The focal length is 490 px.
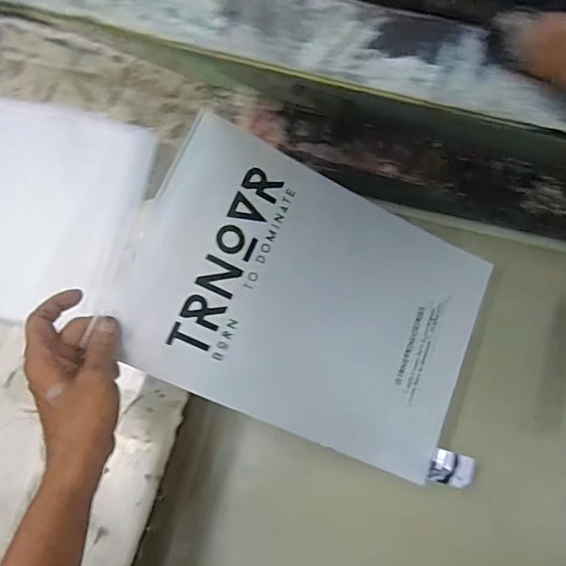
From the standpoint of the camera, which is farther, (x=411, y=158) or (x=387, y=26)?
(x=411, y=158)

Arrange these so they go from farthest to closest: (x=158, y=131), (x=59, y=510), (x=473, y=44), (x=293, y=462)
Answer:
(x=158, y=131) > (x=293, y=462) > (x=59, y=510) > (x=473, y=44)

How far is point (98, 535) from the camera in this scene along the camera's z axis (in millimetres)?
485

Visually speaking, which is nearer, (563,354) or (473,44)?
(473,44)

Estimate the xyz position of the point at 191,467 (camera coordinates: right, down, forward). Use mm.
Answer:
(-98, 198, 519)

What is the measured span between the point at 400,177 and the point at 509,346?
0.236 metres

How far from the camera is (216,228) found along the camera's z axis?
46.5 centimetres

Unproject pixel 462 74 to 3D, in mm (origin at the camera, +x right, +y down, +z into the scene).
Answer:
(70, -81, 189)

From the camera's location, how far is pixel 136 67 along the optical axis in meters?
0.646

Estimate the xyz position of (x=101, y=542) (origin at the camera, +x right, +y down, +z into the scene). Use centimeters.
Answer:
(-18.2, 26.0, 48.4)

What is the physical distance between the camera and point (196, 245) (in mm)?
458

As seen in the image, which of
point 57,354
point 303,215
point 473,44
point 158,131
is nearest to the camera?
point 473,44

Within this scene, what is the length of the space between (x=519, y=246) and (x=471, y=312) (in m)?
0.120

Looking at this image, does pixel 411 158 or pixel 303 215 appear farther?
pixel 411 158

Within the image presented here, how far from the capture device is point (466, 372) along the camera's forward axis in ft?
1.809

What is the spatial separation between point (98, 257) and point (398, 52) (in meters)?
0.454

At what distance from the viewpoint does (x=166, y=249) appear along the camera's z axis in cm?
44.9

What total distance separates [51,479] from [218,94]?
0.477 m

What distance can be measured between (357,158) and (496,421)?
1.124 feet

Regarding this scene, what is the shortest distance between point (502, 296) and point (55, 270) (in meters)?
0.518

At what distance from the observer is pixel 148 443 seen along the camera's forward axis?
510 millimetres

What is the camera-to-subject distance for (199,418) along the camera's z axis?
52.6 cm

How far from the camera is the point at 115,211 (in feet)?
1.886
